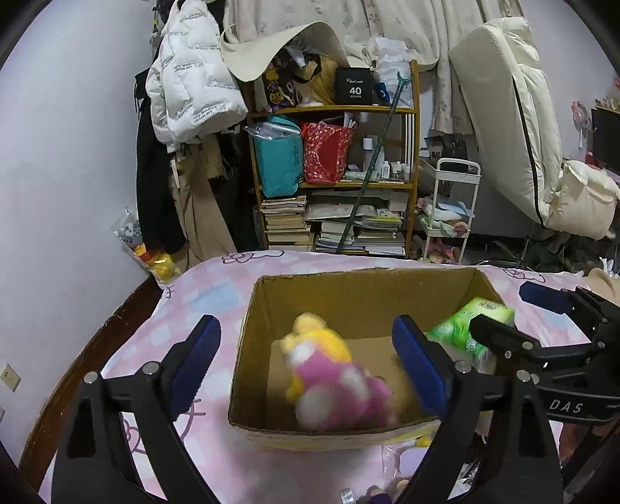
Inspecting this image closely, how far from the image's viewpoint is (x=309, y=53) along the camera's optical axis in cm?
72.8

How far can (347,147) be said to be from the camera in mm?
895

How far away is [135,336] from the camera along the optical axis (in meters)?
0.328

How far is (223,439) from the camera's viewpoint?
0.178 m

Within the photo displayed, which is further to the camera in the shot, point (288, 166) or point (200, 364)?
point (288, 166)

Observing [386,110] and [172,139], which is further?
[386,110]

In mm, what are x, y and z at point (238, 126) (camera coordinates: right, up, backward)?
(-268, 497, -823)

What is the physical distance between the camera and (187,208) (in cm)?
91.7

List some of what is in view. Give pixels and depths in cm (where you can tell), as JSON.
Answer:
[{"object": "pink plush", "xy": [341, 392]}, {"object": "cardboard box", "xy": [356, 287], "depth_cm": 23.5}]

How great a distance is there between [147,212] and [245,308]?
0.739 m

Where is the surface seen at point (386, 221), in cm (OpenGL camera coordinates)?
(35.7, 13.9, -102.2)

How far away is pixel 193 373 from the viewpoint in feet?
0.257

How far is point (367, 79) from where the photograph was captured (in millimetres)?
737

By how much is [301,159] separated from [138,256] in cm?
81.9

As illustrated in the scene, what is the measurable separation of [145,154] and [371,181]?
36.64 inches

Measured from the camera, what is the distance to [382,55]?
2.182 feet

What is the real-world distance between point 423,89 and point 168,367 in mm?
1346

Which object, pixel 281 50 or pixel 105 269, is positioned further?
pixel 105 269
